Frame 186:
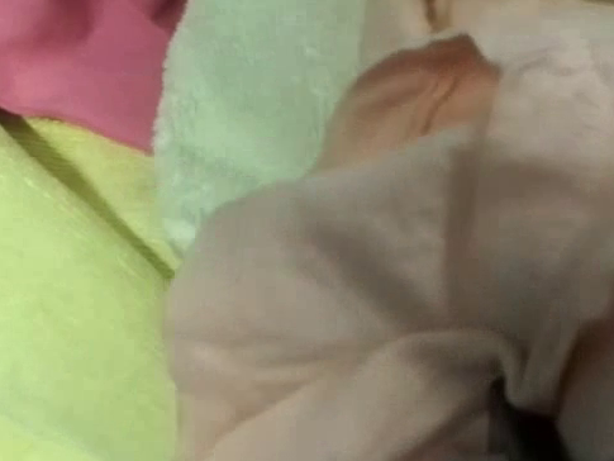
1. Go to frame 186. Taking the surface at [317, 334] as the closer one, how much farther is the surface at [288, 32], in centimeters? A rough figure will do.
10 centimetres
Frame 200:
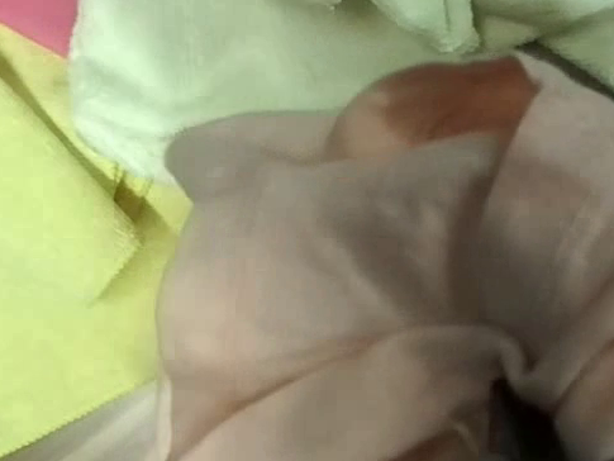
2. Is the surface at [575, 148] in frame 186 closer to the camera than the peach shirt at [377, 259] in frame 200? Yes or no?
Yes
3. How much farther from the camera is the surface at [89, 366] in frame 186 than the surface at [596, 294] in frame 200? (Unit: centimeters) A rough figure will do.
9 centimetres
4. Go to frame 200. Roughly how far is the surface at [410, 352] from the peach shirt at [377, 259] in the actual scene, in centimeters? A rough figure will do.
2 centimetres
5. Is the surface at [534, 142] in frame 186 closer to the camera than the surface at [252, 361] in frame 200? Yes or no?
Yes
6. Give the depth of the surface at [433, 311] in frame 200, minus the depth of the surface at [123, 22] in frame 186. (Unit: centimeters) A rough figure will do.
-12 centimetres
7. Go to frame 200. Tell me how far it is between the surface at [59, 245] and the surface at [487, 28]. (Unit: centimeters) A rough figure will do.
19 centimetres
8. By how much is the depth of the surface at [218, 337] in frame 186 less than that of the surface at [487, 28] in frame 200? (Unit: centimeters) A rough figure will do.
23 centimetres
